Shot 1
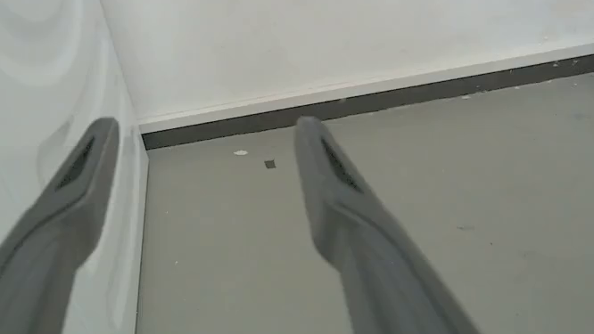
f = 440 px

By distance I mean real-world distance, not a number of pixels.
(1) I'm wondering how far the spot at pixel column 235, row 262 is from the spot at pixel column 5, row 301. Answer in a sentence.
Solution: I get 23.5 in.
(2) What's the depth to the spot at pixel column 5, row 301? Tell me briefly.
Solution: Looks like 2.4 in.
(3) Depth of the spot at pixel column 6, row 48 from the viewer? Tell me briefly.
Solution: 11.5 in, roughly.
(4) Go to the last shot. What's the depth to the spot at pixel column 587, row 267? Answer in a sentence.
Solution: It's roughly 25.0 in from the lens.
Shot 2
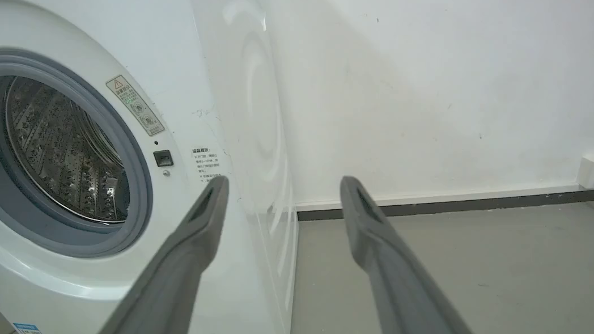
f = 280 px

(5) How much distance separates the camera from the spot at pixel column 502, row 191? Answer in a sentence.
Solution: The camera is 35.2 in from the spot at pixel column 502, row 191.
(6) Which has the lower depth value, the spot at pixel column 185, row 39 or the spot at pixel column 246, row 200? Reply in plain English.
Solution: The spot at pixel column 185, row 39, by the look of it.
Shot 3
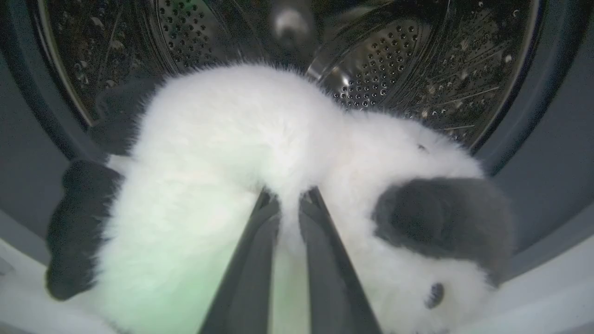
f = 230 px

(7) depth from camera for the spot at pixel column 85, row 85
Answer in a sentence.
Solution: That's 6.5 in.
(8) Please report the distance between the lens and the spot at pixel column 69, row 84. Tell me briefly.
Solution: 5.9 in.
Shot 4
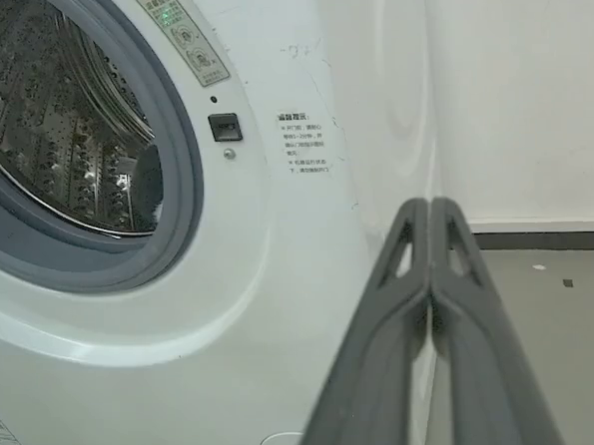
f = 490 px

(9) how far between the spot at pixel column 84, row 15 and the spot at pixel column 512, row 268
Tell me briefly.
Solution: Estimated: 30.7 in.
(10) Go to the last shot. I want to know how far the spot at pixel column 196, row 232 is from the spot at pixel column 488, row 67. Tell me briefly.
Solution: Around 21.9 in.
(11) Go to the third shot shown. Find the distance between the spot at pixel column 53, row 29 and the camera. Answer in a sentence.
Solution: The depth is 5.1 in.
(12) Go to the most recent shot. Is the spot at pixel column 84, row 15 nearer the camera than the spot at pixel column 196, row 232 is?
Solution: Yep.
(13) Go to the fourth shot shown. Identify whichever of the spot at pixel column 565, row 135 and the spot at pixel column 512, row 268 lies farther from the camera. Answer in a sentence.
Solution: It's the spot at pixel column 512, row 268.
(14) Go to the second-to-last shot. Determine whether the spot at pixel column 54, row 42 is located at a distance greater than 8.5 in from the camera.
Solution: Nope.
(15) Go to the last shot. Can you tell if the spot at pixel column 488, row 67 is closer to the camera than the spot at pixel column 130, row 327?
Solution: Nope.
